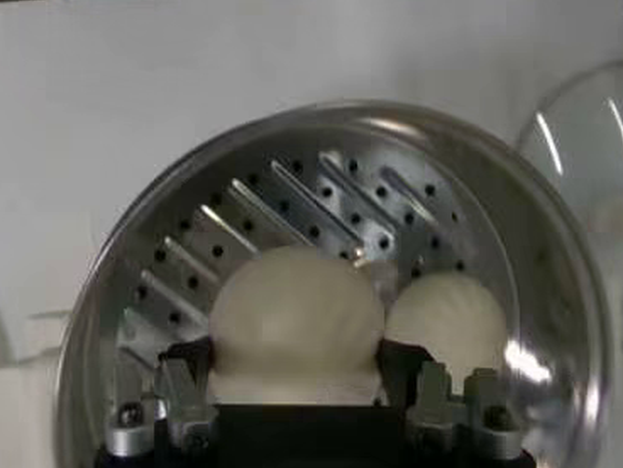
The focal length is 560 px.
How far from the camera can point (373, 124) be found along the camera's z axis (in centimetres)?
32.0

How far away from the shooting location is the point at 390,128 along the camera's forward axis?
1.037 ft

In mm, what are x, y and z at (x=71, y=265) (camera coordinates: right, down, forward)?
(-193, 25, 432)

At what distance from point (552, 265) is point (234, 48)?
0.294 meters

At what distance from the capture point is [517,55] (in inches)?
21.04

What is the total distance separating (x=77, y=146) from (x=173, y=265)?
0.177 metres

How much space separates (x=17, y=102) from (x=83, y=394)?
0.256m

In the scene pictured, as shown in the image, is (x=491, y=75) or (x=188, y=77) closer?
(x=188, y=77)

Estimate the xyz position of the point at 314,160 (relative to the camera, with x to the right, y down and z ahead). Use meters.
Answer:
(0.001, -0.044, 0.332)

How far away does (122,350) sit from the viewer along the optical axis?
310 millimetres

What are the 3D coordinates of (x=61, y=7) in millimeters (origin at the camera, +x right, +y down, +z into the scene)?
(-195, -176, 413)

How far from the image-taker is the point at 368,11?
19.27 inches

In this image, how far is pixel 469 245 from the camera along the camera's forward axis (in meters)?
0.372

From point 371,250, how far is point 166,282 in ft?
0.418

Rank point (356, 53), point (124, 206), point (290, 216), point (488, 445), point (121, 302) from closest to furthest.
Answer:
point (488, 445)
point (121, 302)
point (290, 216)
point (124, 206)
point (356, 53)

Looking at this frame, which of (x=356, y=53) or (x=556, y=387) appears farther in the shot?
(x=356, y=53)

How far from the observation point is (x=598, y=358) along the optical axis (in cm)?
32.8

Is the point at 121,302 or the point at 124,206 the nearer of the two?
the point at 121,302

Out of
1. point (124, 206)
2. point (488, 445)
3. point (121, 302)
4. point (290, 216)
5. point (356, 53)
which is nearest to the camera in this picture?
point (488, 445)

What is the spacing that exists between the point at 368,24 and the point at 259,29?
0.099 meters

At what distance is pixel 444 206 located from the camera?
14.25 inches

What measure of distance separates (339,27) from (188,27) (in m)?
0.131

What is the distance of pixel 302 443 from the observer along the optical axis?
15.0 centimetres
